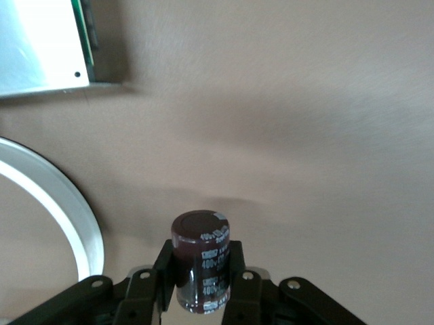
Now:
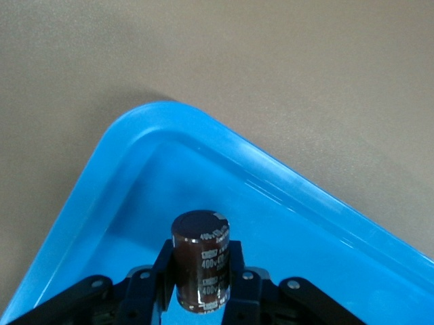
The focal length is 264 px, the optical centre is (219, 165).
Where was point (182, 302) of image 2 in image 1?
moved
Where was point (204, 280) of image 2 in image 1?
moved
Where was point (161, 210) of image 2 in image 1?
out of view
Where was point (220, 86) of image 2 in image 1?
out of view
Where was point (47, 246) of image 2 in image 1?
out of view
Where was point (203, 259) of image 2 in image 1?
moved
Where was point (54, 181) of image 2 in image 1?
out of view
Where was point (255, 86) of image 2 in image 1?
out of view
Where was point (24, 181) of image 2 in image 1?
out of view
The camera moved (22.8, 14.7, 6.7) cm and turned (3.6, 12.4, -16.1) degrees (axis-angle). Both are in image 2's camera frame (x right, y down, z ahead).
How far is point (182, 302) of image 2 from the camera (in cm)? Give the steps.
Same point in image 1: it moved, so can't triangulate
Depth ~ 13.6 cm
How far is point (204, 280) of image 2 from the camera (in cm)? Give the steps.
Same point in image 1: it moved, so can't triangulate
Depth ~ 12.8 cm
